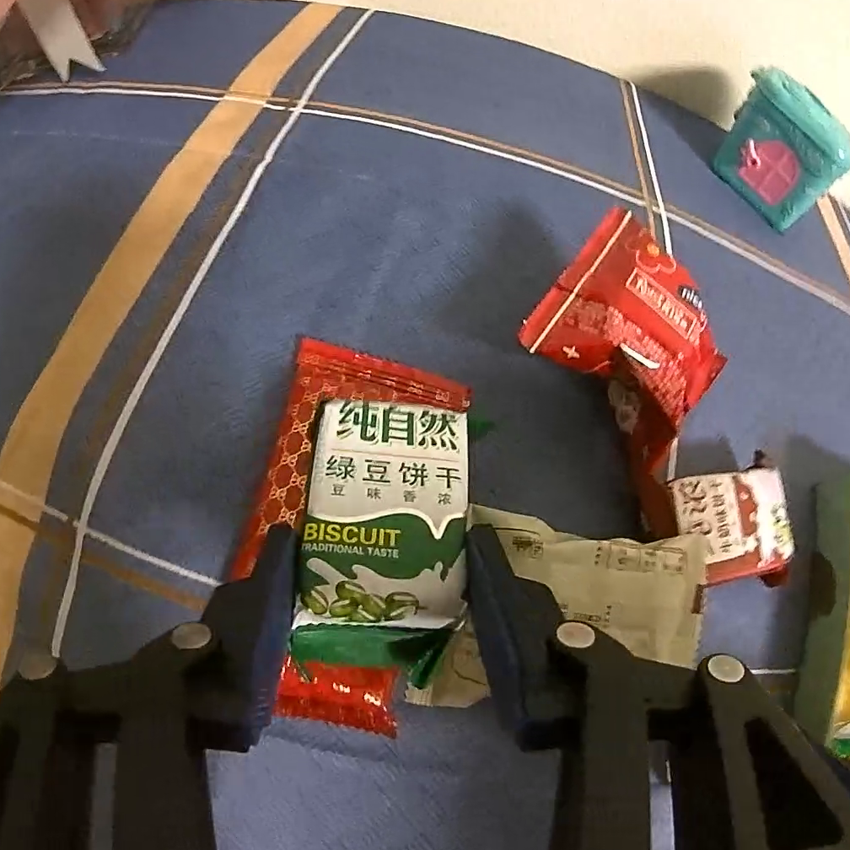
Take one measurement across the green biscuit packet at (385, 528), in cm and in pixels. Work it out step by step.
True span ≈ 6.9 cm
Edge pixels: (372, 666), (398, 403)
Apparent span = √((398 - 372)² + (666 - 403)²) = 264 px
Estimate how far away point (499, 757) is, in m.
0.14
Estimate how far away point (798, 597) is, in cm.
16.3
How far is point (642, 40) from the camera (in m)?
0.27
